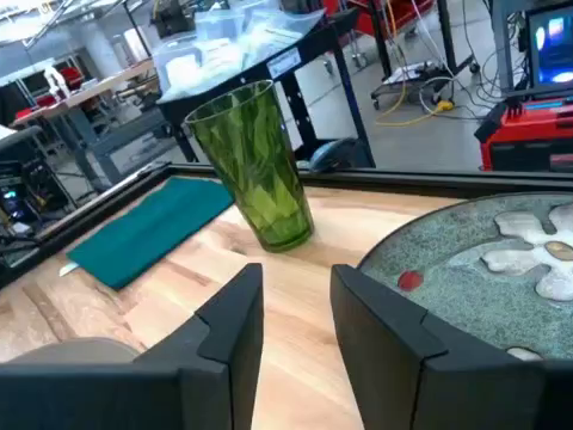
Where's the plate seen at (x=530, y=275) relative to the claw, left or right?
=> Right.
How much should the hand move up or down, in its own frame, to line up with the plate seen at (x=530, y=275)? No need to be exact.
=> 0.07 m down.
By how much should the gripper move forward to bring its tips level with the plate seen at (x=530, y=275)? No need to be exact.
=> About 0.13 m.
